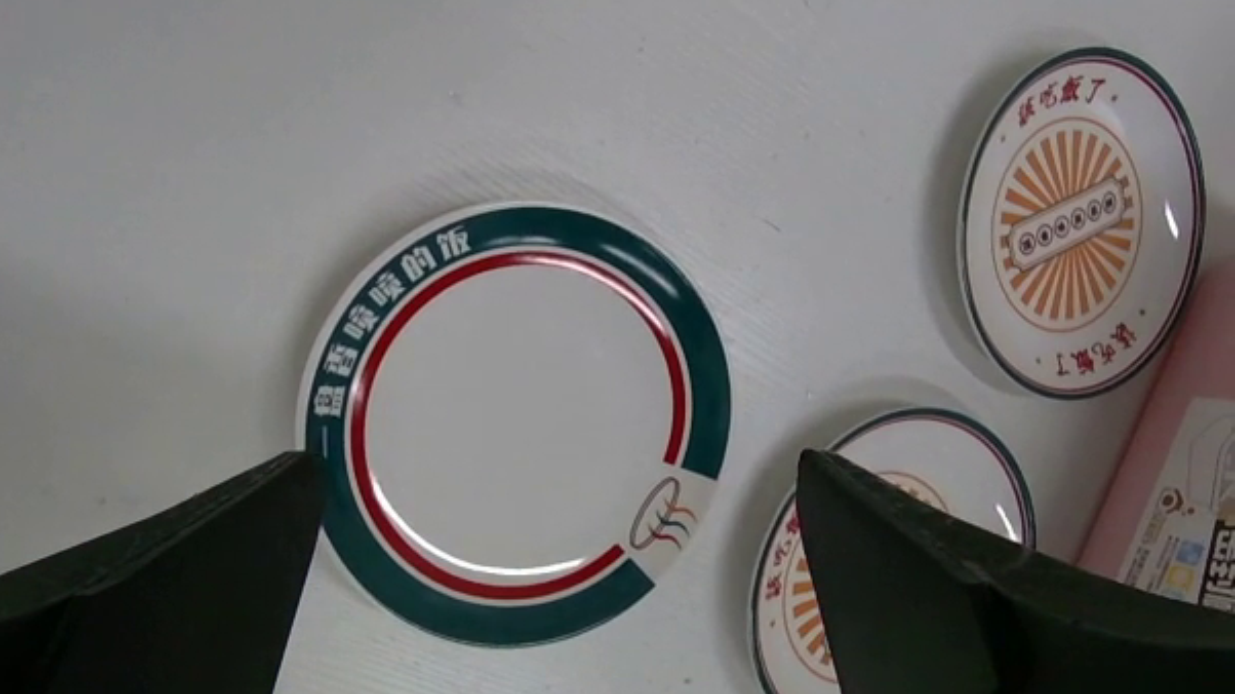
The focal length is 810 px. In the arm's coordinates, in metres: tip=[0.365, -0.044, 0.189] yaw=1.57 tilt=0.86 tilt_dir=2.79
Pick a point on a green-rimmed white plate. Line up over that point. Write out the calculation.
Green-rimmed white plate: pixel (520, 419)
Spot straight below the gripper: (404, 385)
Offset right in the image ≈ 0.046 m
Offset up in the image ≈ -0.016 m
Image right, in the arm's axes = (cos(yaw), sin(yaw)) = (cos(1.57), sin(1.57)) = (0.001, 1.000)
Image up, in the arm's axes = (-sin(yaw), cos(yaw)) = (-1.000, 0.001)
Move = offset right * image right + offset up * image up = 0.046 * (0.001, 1.000) + (-0.016) * (-1.000, 0.001) = (0.016, 0.046) m
Target = tip + move = (0.365, -0.044) + (0.016, 0.046) = (0.381, 0.002) m
Distance to move = sqrt(0.016^2 + 0.046^2) = 0.049 m
Lined up already (within 0.02 m)? 0.049 >= 0.02, so no
